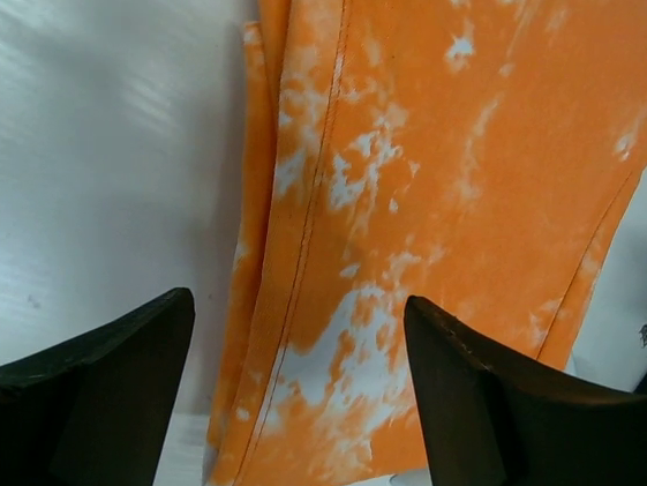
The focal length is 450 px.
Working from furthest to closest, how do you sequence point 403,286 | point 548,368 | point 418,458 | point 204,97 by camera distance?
point 418,458, point 403,286, point 204,97, point 548,368

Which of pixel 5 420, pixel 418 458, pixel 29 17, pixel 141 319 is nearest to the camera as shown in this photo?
pixel 5 420

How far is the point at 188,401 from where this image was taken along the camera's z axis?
22.0 centimetres

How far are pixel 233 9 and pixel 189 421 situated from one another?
189 millimetres

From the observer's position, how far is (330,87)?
0.155 meters

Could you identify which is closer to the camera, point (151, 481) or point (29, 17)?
point (151, 481)

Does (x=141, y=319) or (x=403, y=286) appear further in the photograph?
(x=403, y=286)

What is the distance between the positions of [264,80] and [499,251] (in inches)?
5.87

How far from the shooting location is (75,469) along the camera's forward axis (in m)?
0.077

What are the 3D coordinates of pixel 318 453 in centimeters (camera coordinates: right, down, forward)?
(-0.2, 10.1, 21.5)

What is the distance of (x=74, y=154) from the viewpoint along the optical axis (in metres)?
0.165

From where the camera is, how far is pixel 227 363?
0.188 metres

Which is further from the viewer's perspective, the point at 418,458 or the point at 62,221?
the point at 418,458

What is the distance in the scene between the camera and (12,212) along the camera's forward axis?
162 millimetres

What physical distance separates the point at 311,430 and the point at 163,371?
10.5cm

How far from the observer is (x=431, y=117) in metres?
0.188

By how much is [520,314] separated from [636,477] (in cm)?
23.0

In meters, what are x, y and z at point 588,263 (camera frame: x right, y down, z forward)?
(0.165, 0.013, 0.283)

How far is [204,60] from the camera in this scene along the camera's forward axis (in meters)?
0.174

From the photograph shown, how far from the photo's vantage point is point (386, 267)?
20.0 centimetres

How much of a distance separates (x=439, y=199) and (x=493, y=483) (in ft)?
0.482

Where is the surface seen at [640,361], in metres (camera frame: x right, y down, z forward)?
(0.296, 0.111, 0.421)

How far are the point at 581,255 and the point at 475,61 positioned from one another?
14.8 centimetres
